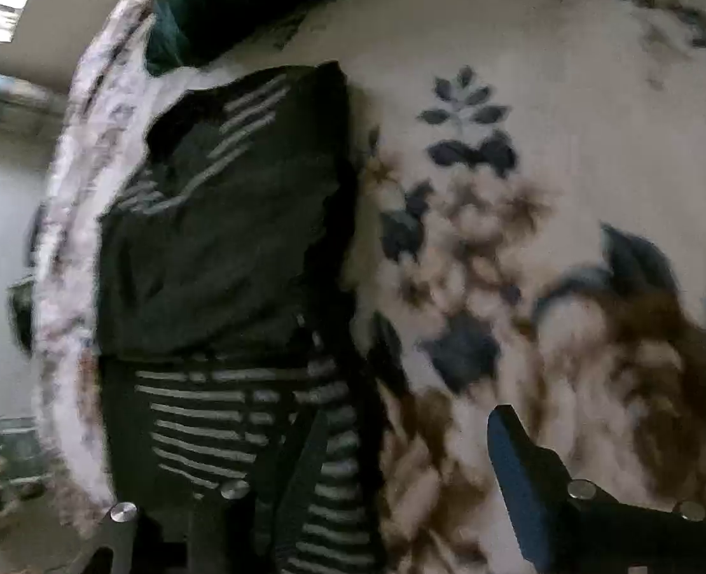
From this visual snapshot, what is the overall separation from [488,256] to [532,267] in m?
0.029

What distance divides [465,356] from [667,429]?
0.464ft

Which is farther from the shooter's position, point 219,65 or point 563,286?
point 219,65

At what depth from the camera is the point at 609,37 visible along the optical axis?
18.7 cm

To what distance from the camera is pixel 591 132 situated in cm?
19.7

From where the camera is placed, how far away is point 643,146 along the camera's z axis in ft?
0.582

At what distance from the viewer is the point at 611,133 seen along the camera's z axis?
190mm

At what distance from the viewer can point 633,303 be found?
0.608 ft

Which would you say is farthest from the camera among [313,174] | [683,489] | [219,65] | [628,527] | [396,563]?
[219,65]

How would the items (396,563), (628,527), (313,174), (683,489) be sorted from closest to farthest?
(628,527), (683,489), (396,563), (313,174)

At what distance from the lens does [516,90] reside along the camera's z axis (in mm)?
228

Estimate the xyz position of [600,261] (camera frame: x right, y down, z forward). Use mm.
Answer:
(146, -18, 198)

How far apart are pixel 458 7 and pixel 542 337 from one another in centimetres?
27.2

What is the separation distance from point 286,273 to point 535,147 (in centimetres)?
21.2

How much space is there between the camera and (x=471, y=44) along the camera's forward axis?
0.816 feet

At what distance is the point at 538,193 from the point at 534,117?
2.16 inches

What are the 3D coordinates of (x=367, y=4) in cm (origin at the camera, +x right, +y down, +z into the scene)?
(0.4, -28.3, 31.6)

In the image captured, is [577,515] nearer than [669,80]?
Yes

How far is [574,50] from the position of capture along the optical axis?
0.202m

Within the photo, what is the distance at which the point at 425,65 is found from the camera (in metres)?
0.272

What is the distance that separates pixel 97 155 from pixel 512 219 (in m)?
0.970

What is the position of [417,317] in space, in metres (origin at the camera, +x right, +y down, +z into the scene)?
(0.044, 0.021, 0.265)

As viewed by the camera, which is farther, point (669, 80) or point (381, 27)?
point (381, 27)
